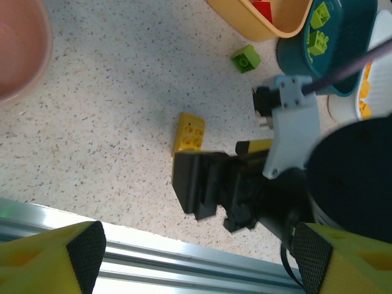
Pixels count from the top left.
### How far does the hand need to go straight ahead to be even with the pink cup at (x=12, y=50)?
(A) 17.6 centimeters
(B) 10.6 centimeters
(A)

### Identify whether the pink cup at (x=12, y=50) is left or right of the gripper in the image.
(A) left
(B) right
(A)

